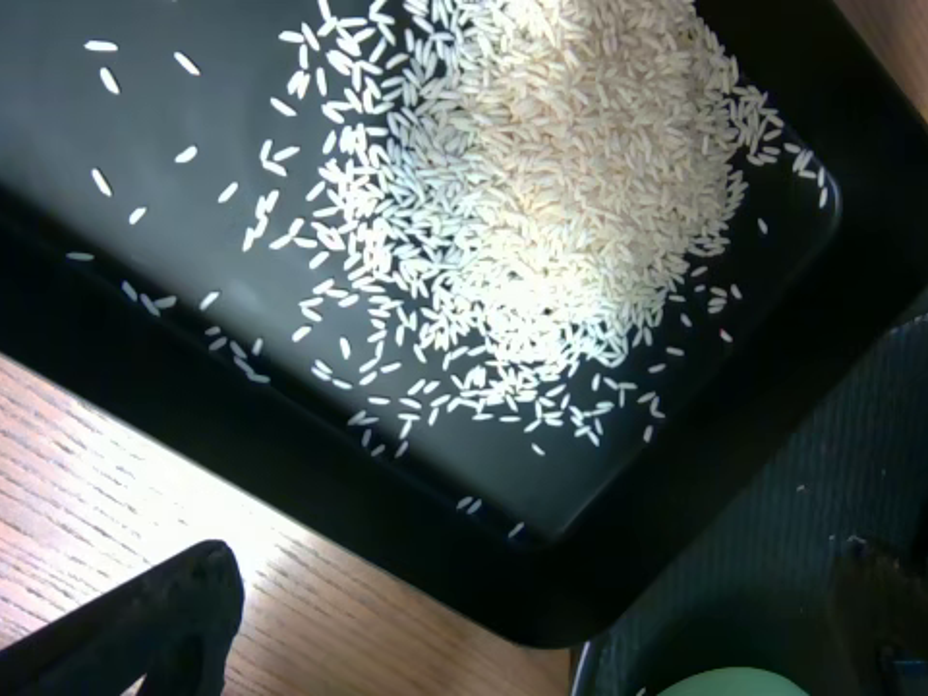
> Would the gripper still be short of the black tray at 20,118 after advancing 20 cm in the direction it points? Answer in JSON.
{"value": false}
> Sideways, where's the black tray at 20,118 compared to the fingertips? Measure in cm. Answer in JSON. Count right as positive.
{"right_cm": -13.1}
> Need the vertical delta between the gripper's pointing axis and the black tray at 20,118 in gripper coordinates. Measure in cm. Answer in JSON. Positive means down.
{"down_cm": -5.5}
